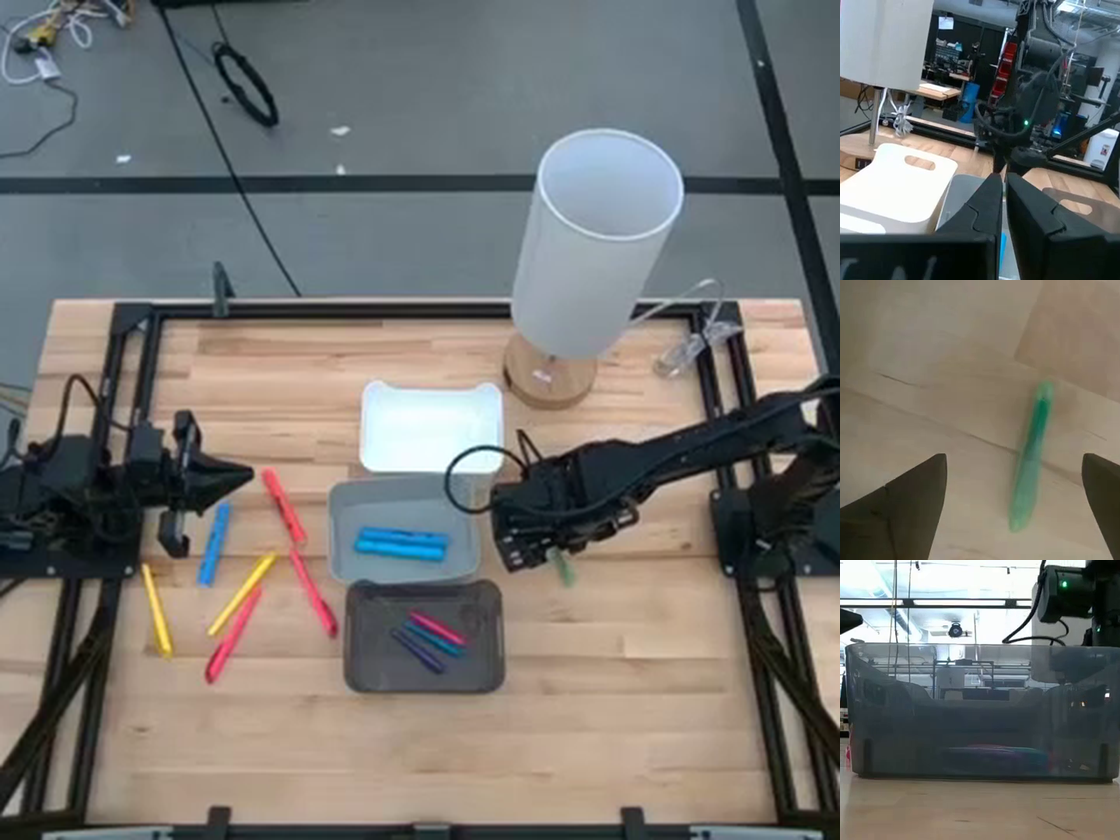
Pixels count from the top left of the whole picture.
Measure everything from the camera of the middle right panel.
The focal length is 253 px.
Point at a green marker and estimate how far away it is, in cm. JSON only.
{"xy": [1029, 460], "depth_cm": 14.4}
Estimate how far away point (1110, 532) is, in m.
0.09
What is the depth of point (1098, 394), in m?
0.13
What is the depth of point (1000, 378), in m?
0.13
